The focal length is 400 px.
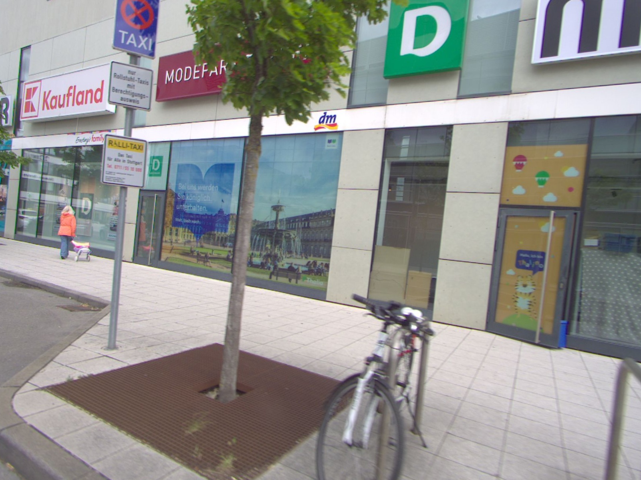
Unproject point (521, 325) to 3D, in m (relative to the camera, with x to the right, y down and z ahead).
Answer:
(3.38, 1.39, 6.78)

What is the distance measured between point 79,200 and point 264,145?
15.6 m

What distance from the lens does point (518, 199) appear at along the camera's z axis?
708 cm

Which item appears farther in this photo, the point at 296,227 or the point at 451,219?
the point at 296,227

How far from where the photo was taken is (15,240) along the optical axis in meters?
16.0

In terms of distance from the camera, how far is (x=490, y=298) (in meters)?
7.17

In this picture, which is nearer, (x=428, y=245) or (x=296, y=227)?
(x=296, y=227)

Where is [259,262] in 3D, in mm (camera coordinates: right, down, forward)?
(-1509, 537, 9758)

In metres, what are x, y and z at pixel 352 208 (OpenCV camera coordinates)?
(0.68, -0.64, 8.54)

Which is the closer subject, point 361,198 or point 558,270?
point 558,270

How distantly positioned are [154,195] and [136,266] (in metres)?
2.13

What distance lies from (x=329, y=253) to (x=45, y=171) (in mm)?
13005

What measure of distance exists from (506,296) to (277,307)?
4.12 metres

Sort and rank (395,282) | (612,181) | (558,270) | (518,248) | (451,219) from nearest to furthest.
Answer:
(558,270), (518,248), (451,219), (395,282), (612,181)

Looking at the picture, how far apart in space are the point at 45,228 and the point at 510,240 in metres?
18.1

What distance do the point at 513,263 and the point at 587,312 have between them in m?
1.47

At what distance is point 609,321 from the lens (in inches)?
264

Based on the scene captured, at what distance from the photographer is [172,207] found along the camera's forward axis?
11432 mm

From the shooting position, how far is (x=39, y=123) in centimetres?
1533

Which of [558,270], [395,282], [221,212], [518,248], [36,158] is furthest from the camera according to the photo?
[36,158]

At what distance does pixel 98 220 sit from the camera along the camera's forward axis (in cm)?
1525

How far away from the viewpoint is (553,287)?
6482 millimetres

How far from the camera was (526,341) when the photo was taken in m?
6.64
